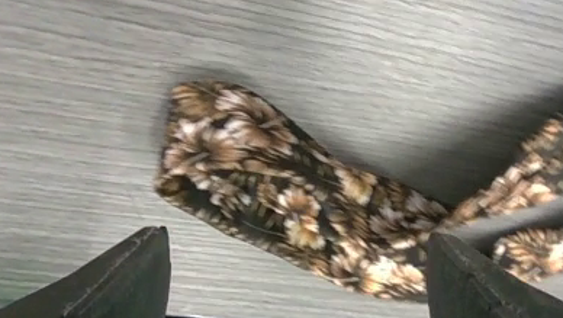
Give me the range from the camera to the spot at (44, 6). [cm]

22.5 cm, roughly.

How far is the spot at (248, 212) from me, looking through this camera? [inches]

Around 10.0 in.

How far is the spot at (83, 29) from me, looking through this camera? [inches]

I'd say 9.1 in.

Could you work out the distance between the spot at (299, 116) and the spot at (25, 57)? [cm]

10.6 cm or so.

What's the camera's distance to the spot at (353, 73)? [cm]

Its depth is about 25.2 cm.

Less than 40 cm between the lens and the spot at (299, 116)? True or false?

True.

